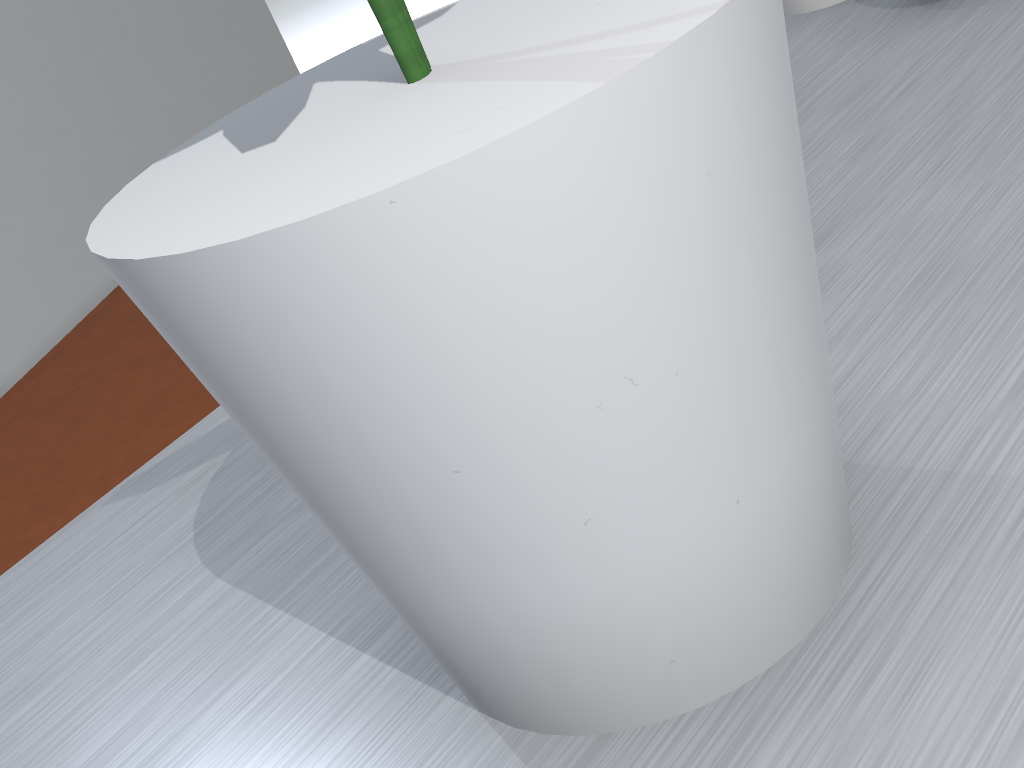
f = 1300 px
Input: Report the point-to-point distance between the spot at (686,332) and the spot at (818,217). (in mm) No need to be exact.
Output: 230
Input: Does the camera see the spot at (107,234) at a greater distance than the spot at (818,217)?
Output: No.
Input: Report the depth value at the spot at (686,332). (in mm) No need to be exact.
Output: 206
Input: What's the z-distance of the spot at (675,420) from the camera (mm)? No need to be exact.
Output: 212
